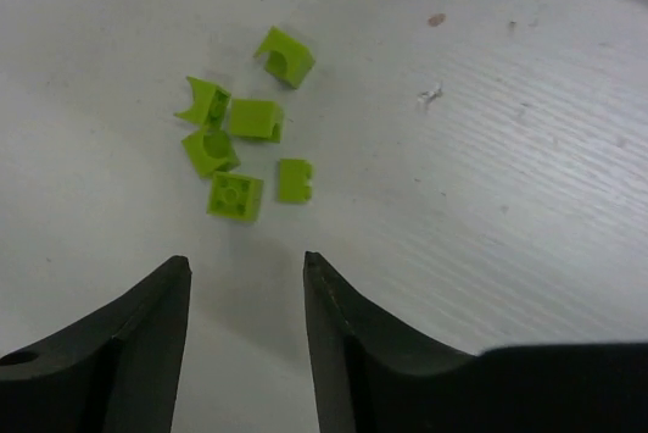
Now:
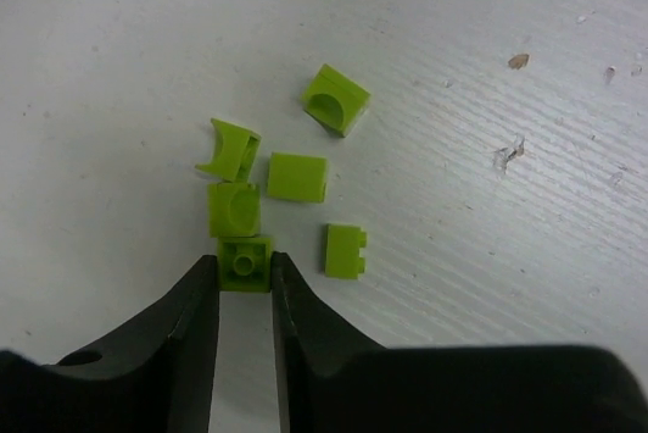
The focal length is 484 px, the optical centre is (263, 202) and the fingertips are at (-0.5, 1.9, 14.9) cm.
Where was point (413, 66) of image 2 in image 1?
[351, 29]
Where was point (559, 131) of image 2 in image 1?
[471, 76]
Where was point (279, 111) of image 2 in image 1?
[243, 70]
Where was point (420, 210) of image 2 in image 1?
[358, 147]
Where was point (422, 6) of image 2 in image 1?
out of view
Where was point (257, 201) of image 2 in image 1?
[230, 145]
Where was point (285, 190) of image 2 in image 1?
[240, 129]
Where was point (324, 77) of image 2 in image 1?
[272, 36]
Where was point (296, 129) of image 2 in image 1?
[256, 83]
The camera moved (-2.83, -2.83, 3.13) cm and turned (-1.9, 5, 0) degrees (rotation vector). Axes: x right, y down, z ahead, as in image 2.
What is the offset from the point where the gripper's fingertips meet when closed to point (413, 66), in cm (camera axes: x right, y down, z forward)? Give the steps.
Same point in image 1: (351, 29)
Lens distortion: small
Without the rotation = (351, 29) rotated by (1.9, -5, 0) degrees = (309, 13)
Parallax in x = 309 - 413 = -104 px
Pixels from centre = 309 - 263 = 46 px
Depth = (focal length * move right - pixels from centre * move ahead) / parallax = (484 * (-2.83) - 46 * 3.13) / (-104) = (-1369.72 - 143.98) / (-104) = -1513.7 / (-104) = 14.6 cm
Right of the camera = (x - centre x) * depth / focal length = (413 - 263) * 14.6 / 484 = 4.5 cm
Down from the camera = (y - centre y) * depth / focal length = (66 - 202) * 14.6 / 484 = -4.1 cm
From the fingertips = (right, down, depth) - fingertips = (4.5, -4.1, 14.6) - (-0.5, 1.9, 14.9) = (5.0, -6.0, -0.3) cm
Between the fingers? no
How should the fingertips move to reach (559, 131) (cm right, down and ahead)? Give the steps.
Same point in image 1: (471, 76)
Lens distortion: small
Without the rotation = (471, 76) rotated by (1.9, -5, 0) degrees = (424, 63)
Parallax in x = 424 - 559 = -135 px
Pixels from centre = 424 - 263 = 161 px
Depth = (focal length * move right - pixels from centre * move ahead) / parallax = (484 * (-2.83) - 161 * 3.13) / (-135) = (-1369.72 - 503.93) / (-135) = -1873.65 / (-135) = 13.9 cm
Right of the camera = (x - centre x) * depth / focal length = (559 - 263) * 13.9 / 484 = 8.5 cm
Down from the camera = (y - centre y) * depth / focal length = (131 - 202) * 13.9 / 484 = -2.0 cm
From the fingertips = (right, down, depth) - fingertips = (8.5, -2.0, 13.9) - (-0.5, 1.9, 14.9) = (9.0, -3.9, -1.0) cm
Between the fingers? no
